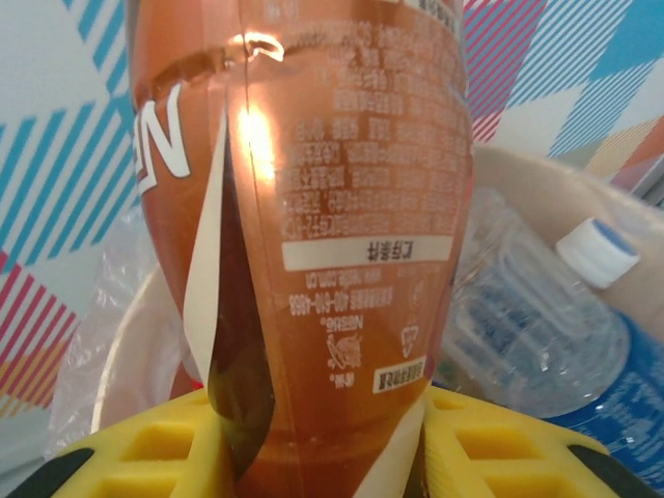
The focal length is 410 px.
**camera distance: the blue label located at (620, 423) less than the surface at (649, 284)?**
Yes

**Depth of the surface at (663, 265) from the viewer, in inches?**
7.4

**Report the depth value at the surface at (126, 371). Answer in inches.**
6.1

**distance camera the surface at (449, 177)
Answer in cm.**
6.1

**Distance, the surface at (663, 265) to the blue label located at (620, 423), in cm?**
9.8

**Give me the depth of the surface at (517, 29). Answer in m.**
0.257

